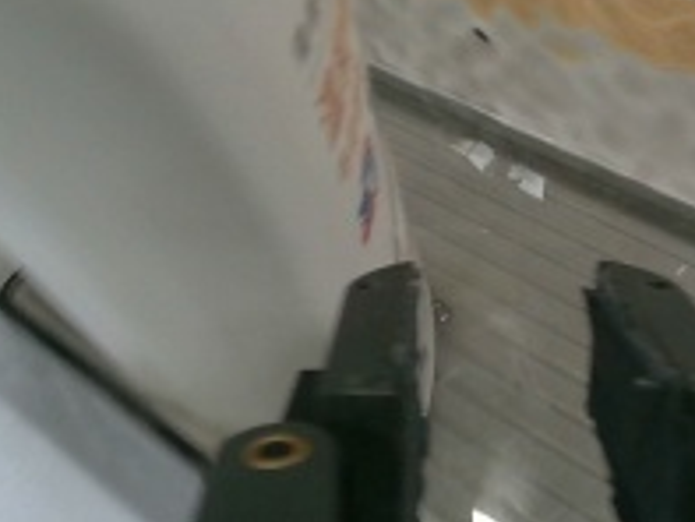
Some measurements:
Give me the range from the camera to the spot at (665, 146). 21.7 cm
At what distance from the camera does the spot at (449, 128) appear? 26.5 cm
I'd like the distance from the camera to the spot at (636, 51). 19.9 cm
